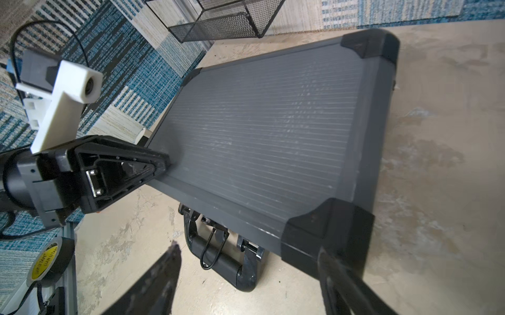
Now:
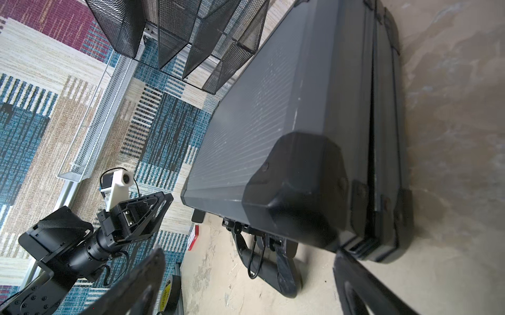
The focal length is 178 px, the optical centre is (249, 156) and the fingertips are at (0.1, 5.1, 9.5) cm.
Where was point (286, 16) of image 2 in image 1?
[326, 45]
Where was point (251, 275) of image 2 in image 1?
[204, 266]
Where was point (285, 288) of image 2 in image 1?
[243, 284]
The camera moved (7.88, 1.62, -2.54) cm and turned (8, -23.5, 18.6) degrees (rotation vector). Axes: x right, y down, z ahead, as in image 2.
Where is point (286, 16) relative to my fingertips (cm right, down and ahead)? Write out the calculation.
In image 1: (326, 45)
Lens distortion: small
With the camera's turn undone = (326, 45) rotated by (-8, 23.5, -18.6) degrees = (374, 21)
Parallax in x = 374 − 286 = 88 px
Pixels from centre = 374 − 249 = 125 px
Depth = (focal length × move right − pixels from centre × move ahead) ÷ parallax = (178 × 7.88 − 125 × (-2.54)) ÷ 88 = (1402.64 − (-317.5)) ÷ 88 = 1720.14 ÷ 88 = 19.5 cm
Right of the camera ≈ 4.0 cm
Down from the camera ≈ -14.3 cm
Offset = (right, down, depth) − fingertips = (4.0, -14.3, 19.5) − (0.1, 5.1, 9.5) = (3.9, -19.4, 10.0) cm
Is that point where the fingertips would close? no
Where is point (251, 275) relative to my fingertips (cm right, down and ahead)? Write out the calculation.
In image 1: (204, 266)
Lens distortion: small
With the camera's turn undone = (204, 266) rotated by (-8, 23.5, -18.6) degrees = (323, 304)
Parallax in x = 323 − 251 = 72 px
Pixels from centre = 323 − 249 = 74 px
Depth = (focal length × move right − pixels from centre × move ahead) ÷ parallax = (178 × 7.88 − 74 × (-2.54)) ÷ 72 = (1402.64 − (-187.96)) ÷ 72 = 1590.6 ÷ 72 = 22.1 cm
Right of the camera ≈ 0.2 cm
Down from the camera ≈ 13.9 cm
Offset = (right, down, depth) − fingertips = (0.2, 13.9, 22.1) − (0.1, 5.1, 9.5) = (0.1, 8.8, 12.6) cm
Is that point where the fingertips would close? no
